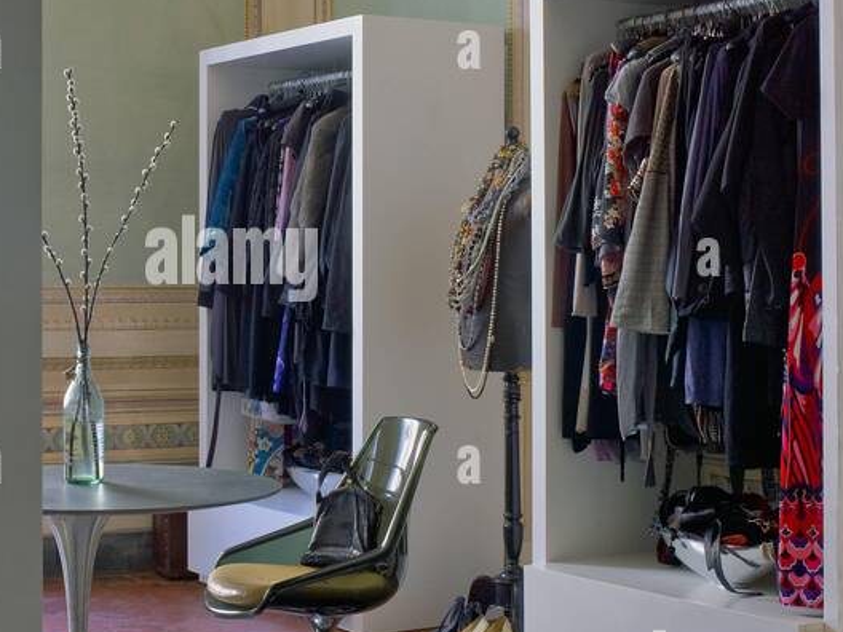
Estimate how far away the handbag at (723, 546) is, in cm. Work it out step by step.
Edge pixels: (656, 540), (775, 540)
Actual span ≈ 32.5 cm
Span in the image = 775 - 656 = 119 px
Focal length ≈ 1650 px
Depth = focal length * actual span / span in the image = 1650 * 32.5 / 119 = 450.6 cm
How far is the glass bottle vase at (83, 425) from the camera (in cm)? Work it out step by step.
Edge pixels: (81, 349), (84, 486)
Actual span ≈ 32.9 cm
Span in the image = sqrt((84 - 81)^2 + (486 - 349)^2) = 137 px
Depth = focal length * actual span / span in the image = 1650 * 32.9 / 137 = 396.2 cm
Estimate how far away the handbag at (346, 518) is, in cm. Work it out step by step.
Edge pixels: (349, 469), (327, 566)
Actual span ≈ 24.7 cm
Span in the image = sqrt((349 - 327)^2 + (566 - 469)^2) = 99 px
Depth = focal length * actual span / span in the image = 1650 * 24.7 / 99 = 411.7 cm
